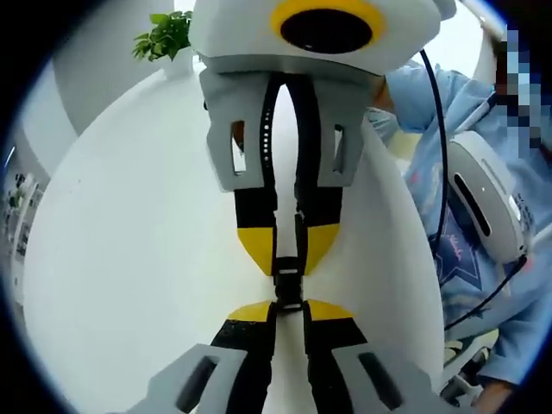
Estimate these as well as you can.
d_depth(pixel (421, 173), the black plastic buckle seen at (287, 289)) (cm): 8.5
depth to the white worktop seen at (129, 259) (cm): 13.7
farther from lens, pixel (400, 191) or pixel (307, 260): pixel (400, 191)
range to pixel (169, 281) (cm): 13.1
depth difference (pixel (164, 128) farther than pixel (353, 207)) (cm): 8.0
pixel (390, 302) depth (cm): 12.8
